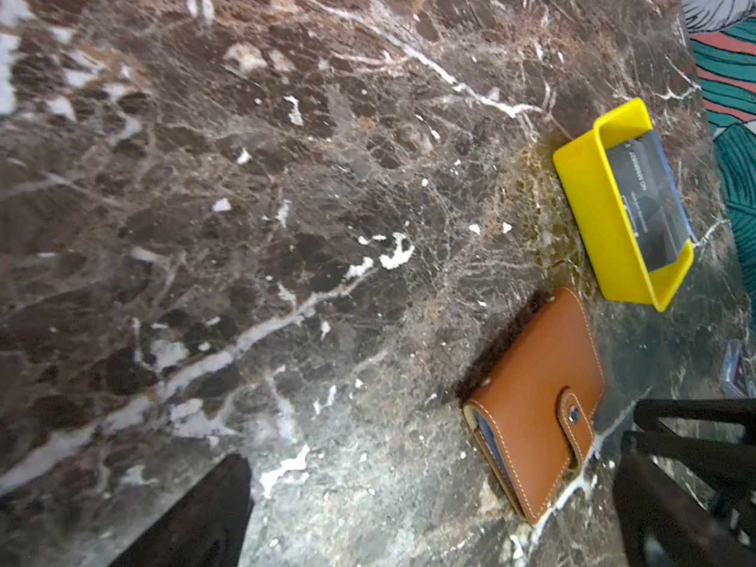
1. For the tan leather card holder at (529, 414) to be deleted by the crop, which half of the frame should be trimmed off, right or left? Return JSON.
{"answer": "right"}
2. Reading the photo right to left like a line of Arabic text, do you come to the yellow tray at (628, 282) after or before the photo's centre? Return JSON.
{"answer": "before"}
